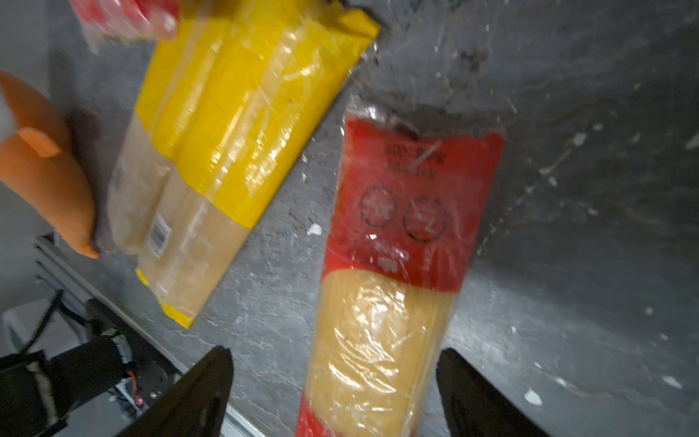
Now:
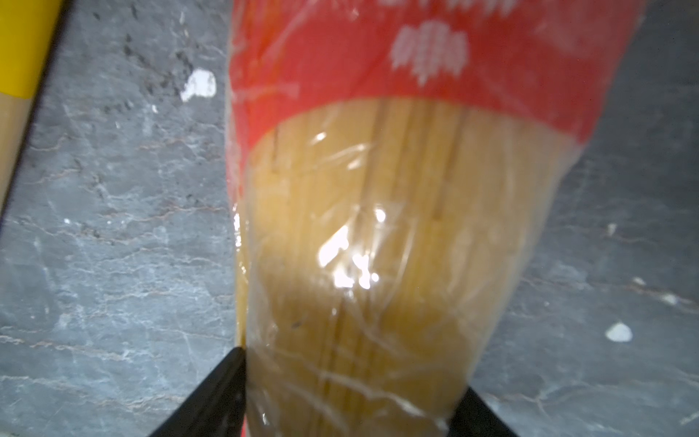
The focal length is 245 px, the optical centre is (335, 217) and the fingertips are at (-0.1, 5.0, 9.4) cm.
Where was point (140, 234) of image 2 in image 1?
[280, 286]
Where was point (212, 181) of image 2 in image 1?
[314, 268]
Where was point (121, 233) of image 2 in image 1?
[272, 283]
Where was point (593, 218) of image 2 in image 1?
[501, 321]
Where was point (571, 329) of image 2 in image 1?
[501, 388]
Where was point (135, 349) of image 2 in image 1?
[265, 342]
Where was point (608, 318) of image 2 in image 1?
[523, 385]
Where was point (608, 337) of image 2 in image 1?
[526, 399]
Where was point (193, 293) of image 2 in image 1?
[298, 319]
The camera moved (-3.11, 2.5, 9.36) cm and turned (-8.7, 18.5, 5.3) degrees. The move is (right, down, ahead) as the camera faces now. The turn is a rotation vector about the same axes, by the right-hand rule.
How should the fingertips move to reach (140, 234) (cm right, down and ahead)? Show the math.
In image 1: (280, 286)
Lens distortion: small
Corrected for the turn = (280, 286) rotated by (8.7, -18.5, -5.3) degrees = (197, 262)
Shift in x = 197 - 140 = 57 px
Pixels from centre = 197 - 335 = -138 px
Depth = (focal length · move right - pixels from centre · move ahead) / shift = (245 · (-3.11) - (-138) · 9.36) / 57 = (-761.95 - (-1291.68)) / 57 = 529.73 / 57 = 9.3 cm
Right of the camera = (x - centre x) · depth / focal length = (140 - 335) · 9.3 / 245 = -7.4 cm
Down from the camera = (y - centre y) · depth / focal length = (234 - 217) · 9.3 / 245 = 0.6 cm
Offset = (right, down, depth) - fingertips = (-7.4, 0.6, 9.3) - (-0.1, 5.0, 9.4) = (-7.3, -4.4, -0.1) cm
Would closing now pinch that exact spot? no
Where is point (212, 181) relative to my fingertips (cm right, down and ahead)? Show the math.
In image 1: (314, 268)
Lens distortion: small, but non-square pixels can throw off triangulation
Depth by eye ≈ 8.7 cm
Right of the camera = (x - centre x) · depth / focal length = (212 - 335) · 8.7 / 245 = -4.4 cm
Down from the camera = (y - centre y) · depth / focal length = (181 - 217) · 8.7 / 245 = -1.3 cm
Offset = (right, down, depth) - fingertips = (-4.4, -1.3, 8.7) - (-0.1, 5.0, 9.4) = (-4.3, -6.3, -0.7) cm
Would closing now pinch that exact spot? no
